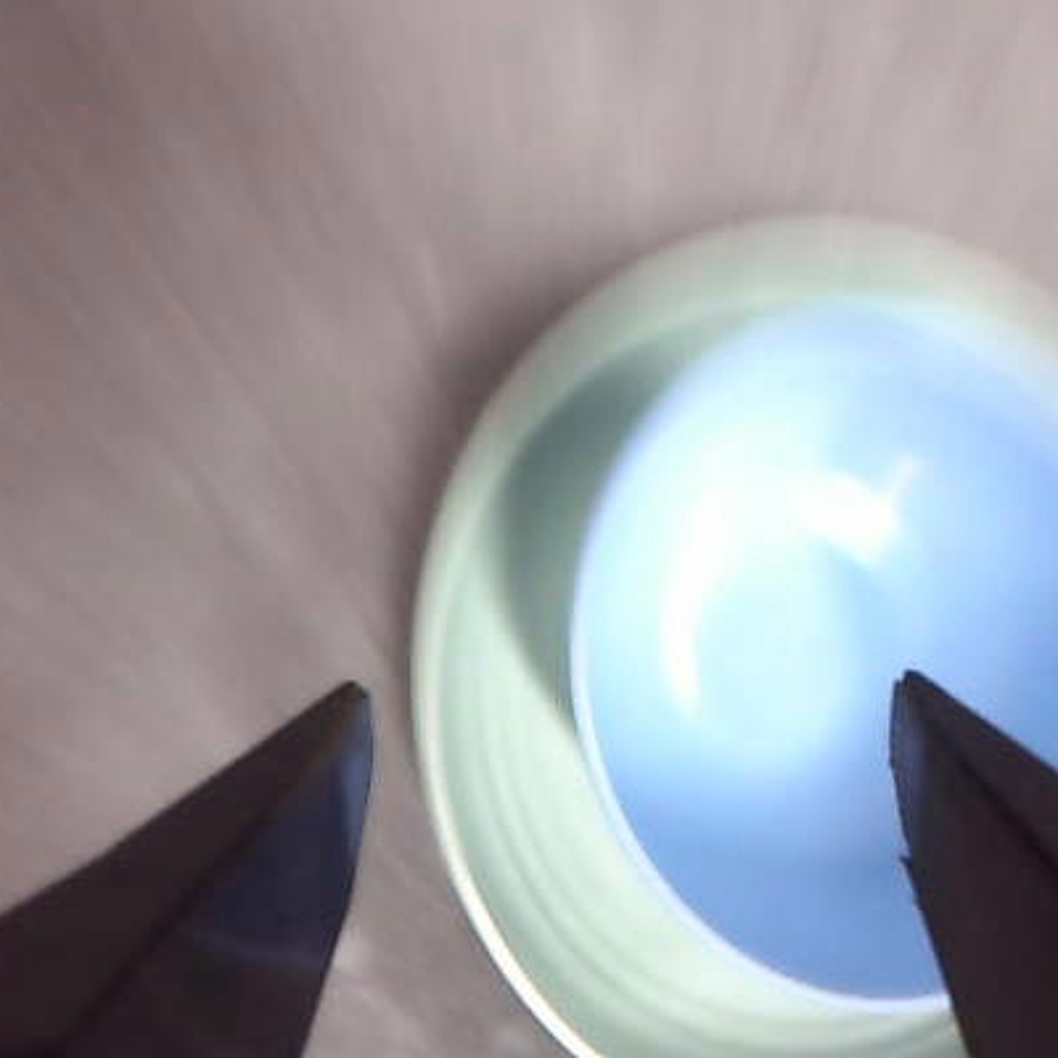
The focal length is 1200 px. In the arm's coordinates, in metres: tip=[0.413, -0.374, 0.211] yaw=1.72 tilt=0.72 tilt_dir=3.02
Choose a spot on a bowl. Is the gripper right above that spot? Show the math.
Bowl: pixel (866, 649)
Going straight down, the gripper lands at: (480, 782)
Gap right in the image ≈ 0.099 m
Gap up in the image ≈ 0.035 m
Image right, in the arm's axes = (cos(yaw), sin(yaw)) = (cos(1.72), sin(1.72)) = (-0.149, 0.989)
Image up, in the arm's axes = (-sin(yaw), cos(yaw)) = (-0.989, -0.149)
Move = gap right * image right + gap up * image up = 0.099 * (-0.149, 0.989) + 0.035 * (-0.989, -0.149) = (-0.049, 0.093) m
Goal = tip + move = (0.413, -0.374) + (-0.049, 0.093) = (0.364, -0.281) m
Length of the move = sqrt((-0.049)^2 + 0.093^2) = 0.105 m
Lined up (within 0.02 m)? 0.105 >= 0.02, so no
